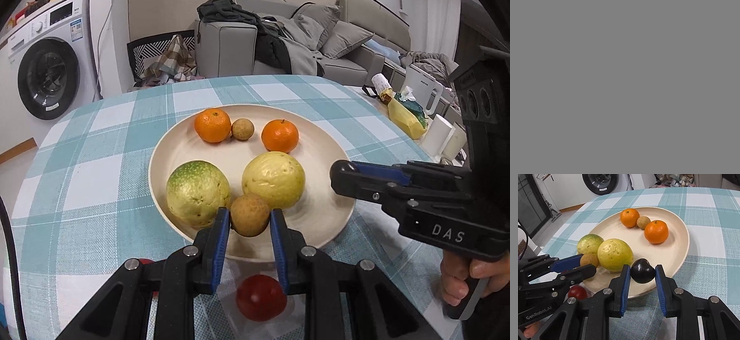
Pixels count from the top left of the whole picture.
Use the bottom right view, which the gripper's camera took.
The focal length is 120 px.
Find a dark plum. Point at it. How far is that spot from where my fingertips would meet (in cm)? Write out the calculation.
Where the fingertips would meet: pixel (643, 273), depth ≈ 12.9 cm
Dark plum: pixel (643, 273), depth ≈ 11.0 cm
Ahead = object depth - fingertip depth = 11.0 - 12.9 = -1.9 cm
Right of the fingertips ≈ 0.0 cm
Down from the fingertips ≈ -0.5 cm
Straight-line distance = sqrt(ahead^2 + right^2 + down^2) = sqrt((-1.9)^2 + 0.0^2 + (-0.5)^2) = 2.0 cm
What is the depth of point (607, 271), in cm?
18.2
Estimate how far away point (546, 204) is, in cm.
168.9
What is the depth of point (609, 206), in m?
0.375
